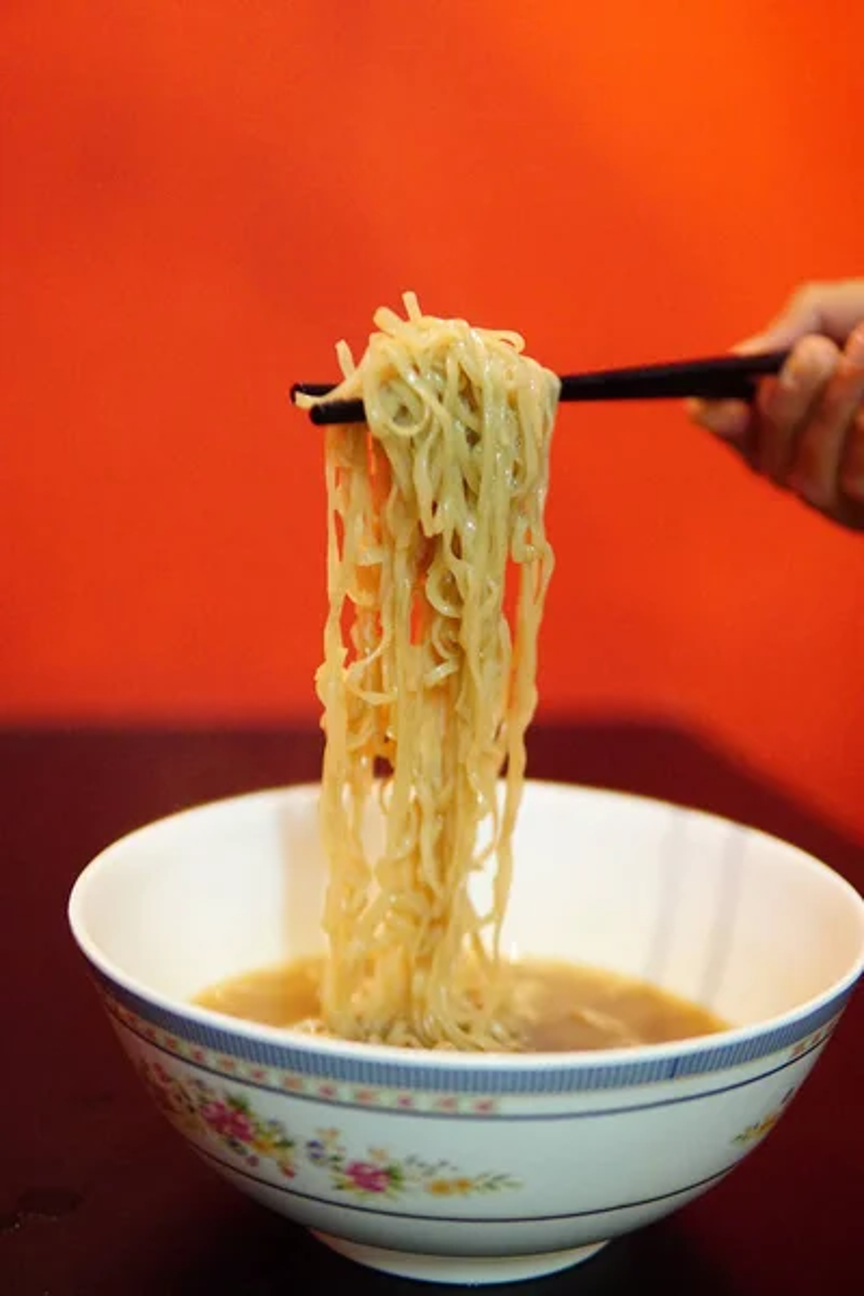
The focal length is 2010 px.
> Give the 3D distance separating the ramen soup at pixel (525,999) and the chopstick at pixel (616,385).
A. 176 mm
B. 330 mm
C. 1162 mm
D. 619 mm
A
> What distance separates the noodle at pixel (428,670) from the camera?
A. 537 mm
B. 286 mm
A
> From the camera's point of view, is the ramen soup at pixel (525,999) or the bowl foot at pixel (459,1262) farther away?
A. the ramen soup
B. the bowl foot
A
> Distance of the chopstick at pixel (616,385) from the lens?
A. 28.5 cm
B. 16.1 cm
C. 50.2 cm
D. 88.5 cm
C
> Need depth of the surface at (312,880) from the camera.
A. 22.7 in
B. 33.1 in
A
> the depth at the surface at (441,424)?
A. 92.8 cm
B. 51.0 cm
B
